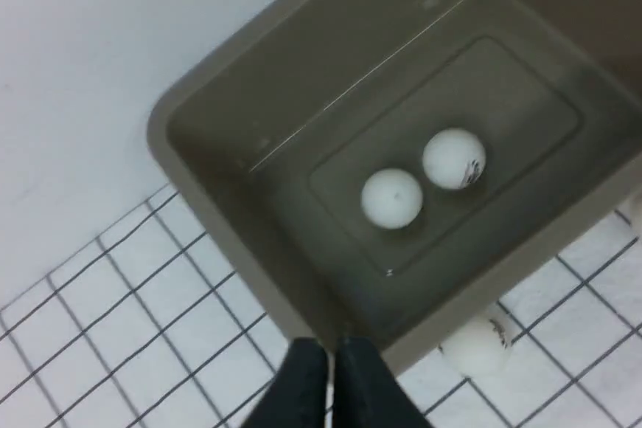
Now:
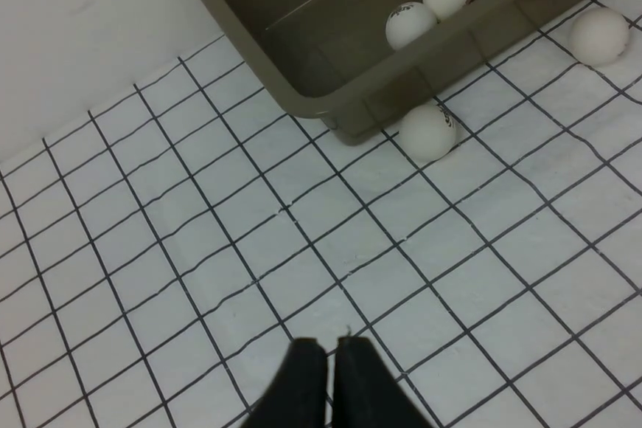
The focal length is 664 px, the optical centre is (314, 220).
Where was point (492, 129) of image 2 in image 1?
[547, 324]
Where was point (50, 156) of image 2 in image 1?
[17, 341]
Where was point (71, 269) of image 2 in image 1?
out of view
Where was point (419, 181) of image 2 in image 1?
[470, 394]
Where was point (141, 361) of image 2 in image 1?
out of view
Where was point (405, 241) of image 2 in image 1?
out of view
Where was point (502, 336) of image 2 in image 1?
out of view
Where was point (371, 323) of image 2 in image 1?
out of view
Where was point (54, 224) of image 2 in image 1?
out of view
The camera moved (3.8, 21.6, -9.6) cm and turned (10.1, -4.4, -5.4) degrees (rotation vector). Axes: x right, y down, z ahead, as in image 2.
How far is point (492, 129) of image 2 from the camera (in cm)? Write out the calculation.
In image 1: (547, 324)
Lens distortion: small
Corrected for the turn = (547, 324) rotated by (-10.1, 4.4, 5.4) degrees = (601, 480)
Shift in y = 480 - 129 = 351 px
Pixels from centre = 480 - 220 = 260 px
Depth = (focal length × move down - pixels from centre × move ahead) / shift = (664 × 21.6 - 260 × (-9.6)) / 351 = (14342.4 - (-2496)) / 351 = 16838.4 / 351 = 48.0 cm
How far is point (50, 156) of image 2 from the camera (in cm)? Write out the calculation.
In image 1: (17, 341)
Lens distortion: small
Corrected for the turn = (17, 341) rotated by (-10.1, 4.4, 5.4) degrees = (49, 434)
Shift in y = 434 - 156 = 278 px
Pixels from centre = 434 - 220 = 214 px
Depth = (focal length × move down - pixels from centre × move ahead) / shift = (664 × 21.6 - 214 × (-9.6)) / 278 = (14342.4 - (-2054.4)) / 278 = 16396.8 / 278 = 59.0 cm
